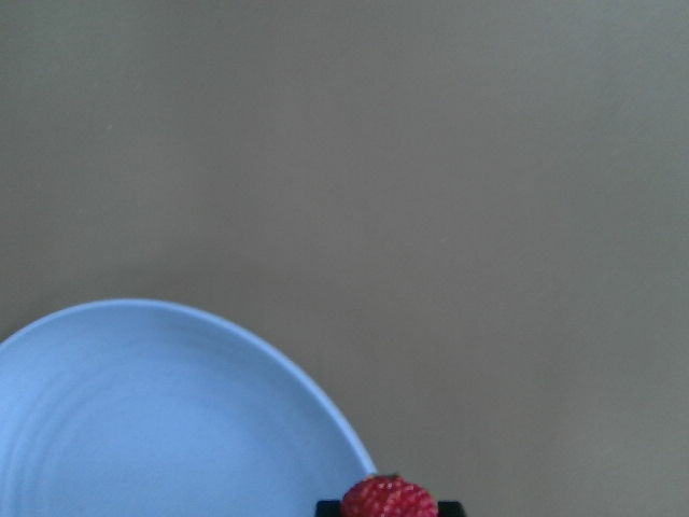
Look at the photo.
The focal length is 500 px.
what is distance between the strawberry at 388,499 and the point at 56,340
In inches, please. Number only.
6.8

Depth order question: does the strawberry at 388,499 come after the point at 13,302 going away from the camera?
No

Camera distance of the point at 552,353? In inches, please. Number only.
7.8

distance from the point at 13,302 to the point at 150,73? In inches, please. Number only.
5.3

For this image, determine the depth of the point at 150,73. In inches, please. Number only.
9.4

